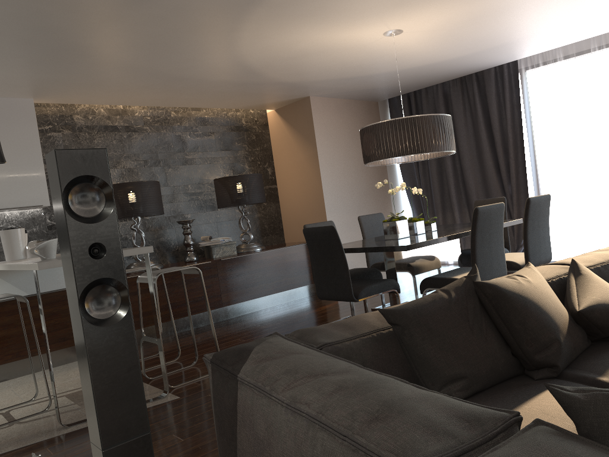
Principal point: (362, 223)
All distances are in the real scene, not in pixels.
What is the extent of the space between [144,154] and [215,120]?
1.05 metres

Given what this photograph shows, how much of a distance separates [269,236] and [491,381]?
5.67 m

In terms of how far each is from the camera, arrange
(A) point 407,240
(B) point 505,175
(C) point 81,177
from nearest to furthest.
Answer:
(C) point 81,177, (A) point 407,240, (B) point 505,175

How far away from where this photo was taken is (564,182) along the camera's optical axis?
20.8ft

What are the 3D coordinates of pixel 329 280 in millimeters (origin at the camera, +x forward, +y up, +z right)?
(3841, -420, -242)

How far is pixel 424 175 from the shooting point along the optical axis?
741 centimetres

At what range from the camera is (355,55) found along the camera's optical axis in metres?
5.00

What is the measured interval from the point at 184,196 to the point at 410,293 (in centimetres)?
337

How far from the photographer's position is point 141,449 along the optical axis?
1.05m

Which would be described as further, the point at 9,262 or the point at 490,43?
the point at 490,43

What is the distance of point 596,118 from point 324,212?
339 cm

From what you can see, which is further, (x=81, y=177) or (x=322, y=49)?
(x=322, y=49)

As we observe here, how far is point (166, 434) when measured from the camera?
2.82 meters

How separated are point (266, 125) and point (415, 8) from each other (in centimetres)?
368

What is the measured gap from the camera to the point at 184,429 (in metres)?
2.86

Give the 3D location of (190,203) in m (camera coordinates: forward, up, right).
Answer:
(6.38, 0.24, -2.09)

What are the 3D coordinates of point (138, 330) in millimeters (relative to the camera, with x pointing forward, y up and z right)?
(5218, -1069, -2227)

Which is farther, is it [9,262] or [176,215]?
[176,215]

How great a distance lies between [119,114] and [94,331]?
18.1 ft

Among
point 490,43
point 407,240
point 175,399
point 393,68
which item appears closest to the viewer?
point 175,399

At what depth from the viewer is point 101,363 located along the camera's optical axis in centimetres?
101

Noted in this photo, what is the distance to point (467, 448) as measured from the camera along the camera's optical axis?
0.86 m

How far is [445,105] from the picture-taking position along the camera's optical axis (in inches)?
278
